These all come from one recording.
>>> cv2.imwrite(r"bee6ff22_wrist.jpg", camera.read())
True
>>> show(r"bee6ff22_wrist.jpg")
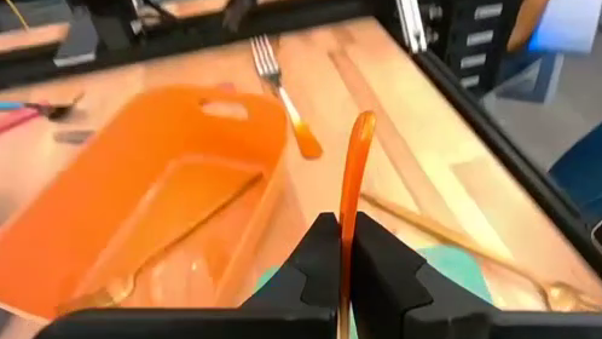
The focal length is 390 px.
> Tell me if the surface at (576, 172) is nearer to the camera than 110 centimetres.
yes
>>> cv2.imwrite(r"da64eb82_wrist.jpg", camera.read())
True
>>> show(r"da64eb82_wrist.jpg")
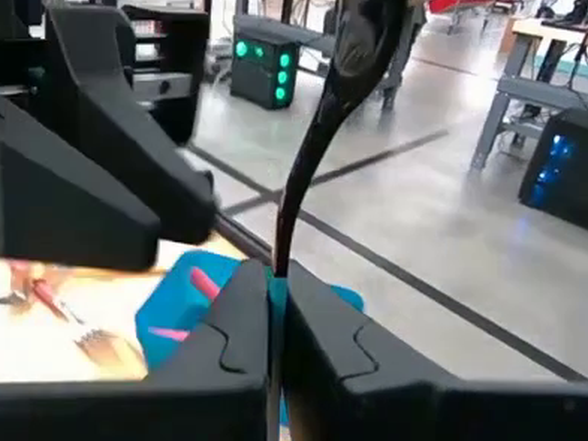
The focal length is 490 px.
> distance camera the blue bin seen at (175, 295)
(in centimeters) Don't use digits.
forty-seven centimetres
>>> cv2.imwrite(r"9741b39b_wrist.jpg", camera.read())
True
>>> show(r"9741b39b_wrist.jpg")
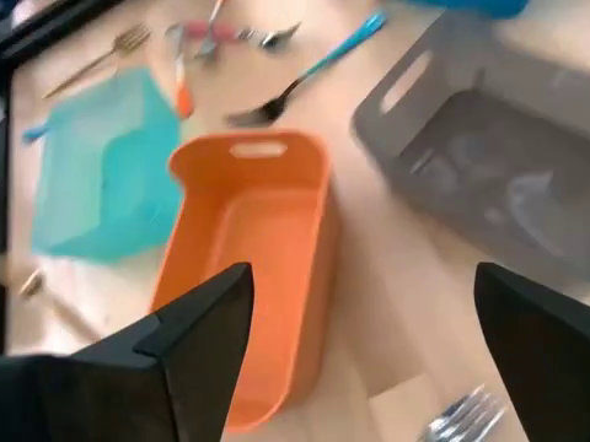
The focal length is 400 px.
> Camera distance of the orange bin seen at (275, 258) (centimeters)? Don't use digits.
thirty-five centimetres
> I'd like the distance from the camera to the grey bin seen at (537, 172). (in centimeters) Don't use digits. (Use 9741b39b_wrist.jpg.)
twenty-nine centimetres
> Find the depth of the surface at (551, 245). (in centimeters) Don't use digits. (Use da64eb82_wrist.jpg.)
two hundred forty-two centimetres
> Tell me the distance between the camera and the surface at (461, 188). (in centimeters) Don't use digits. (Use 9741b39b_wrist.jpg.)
thirty-one centimetres
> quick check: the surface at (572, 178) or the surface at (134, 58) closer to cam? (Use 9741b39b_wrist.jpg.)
the surface at (572, 178)
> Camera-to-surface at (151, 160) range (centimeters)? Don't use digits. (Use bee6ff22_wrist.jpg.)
thirty-five centimetres
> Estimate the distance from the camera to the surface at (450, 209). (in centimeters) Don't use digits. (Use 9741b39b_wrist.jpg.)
thirty-one centimetres
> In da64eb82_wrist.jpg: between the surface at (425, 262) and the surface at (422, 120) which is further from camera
the surface at (422, 120)
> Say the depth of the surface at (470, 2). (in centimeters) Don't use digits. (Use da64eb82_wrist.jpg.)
five hundred sixty-six centimetres
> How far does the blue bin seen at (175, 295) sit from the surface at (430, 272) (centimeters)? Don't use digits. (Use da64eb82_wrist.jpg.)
one hundred seventy-six centimetres
